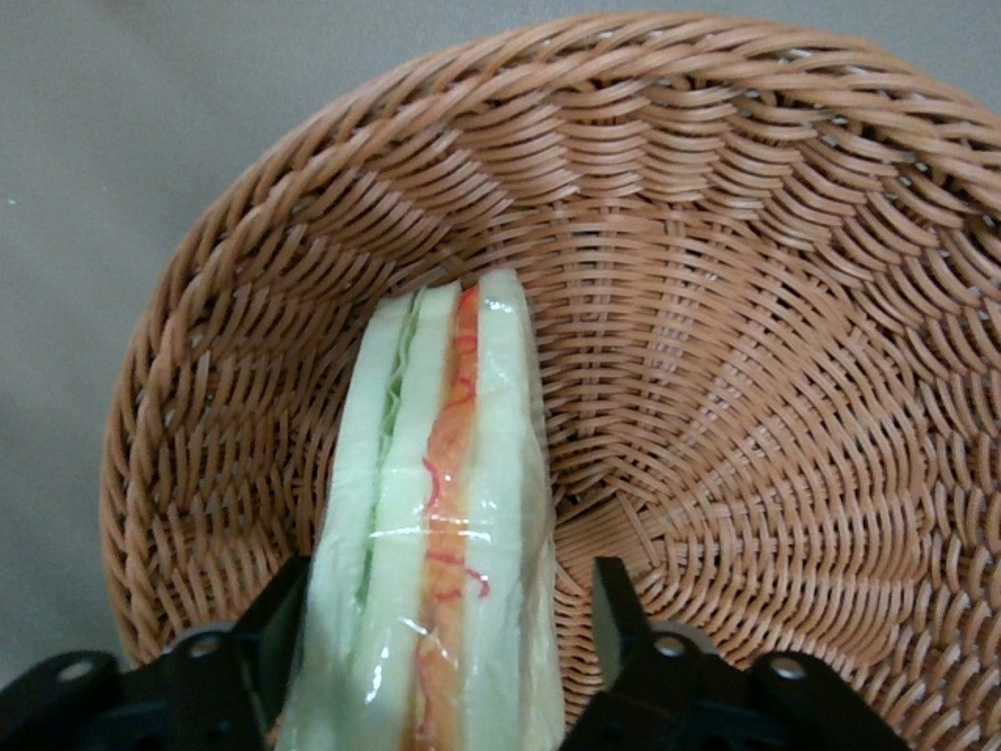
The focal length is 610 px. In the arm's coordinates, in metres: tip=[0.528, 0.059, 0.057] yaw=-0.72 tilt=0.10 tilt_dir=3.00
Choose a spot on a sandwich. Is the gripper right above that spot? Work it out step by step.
Sandwich: at (446, 517)
Where the gripper would land: (459, 577)
Gap right in the picture ≈ 0.001 m
Gap up in the picture ≈ 0.029 m
Picture right, in the arm's axes = (cos(yaw), sin(yaw)) = (cos(-0.72), sin(-0.72)) = (0.752, -0.659)
Picture up, in the arm's axes = (-sin(yaw), cos(yaw)) = (0.659, 0.752)
Move = gap right * picture right + gap up * picture up = 0.001 * (0.752, -0.659) + 0.029 * (0.659, 0.752) = (0.020, 0.021) m
Goal = tip + move = (0.528, 0.059) + (0.020, 0.021) = (0.548, 0.080) m
Distance to move = sqrt(0.020^2 + 0.021^2) = 0.029 m
Lined up (within 0.02 m)? 0.029 >= 0.02, so no
